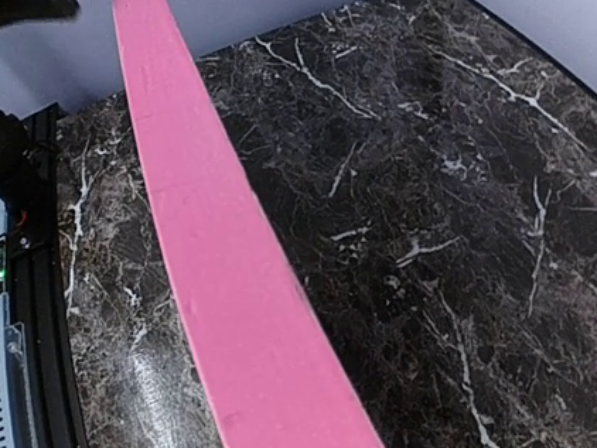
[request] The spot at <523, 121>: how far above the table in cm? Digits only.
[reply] 0.0
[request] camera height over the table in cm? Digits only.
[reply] 40.4
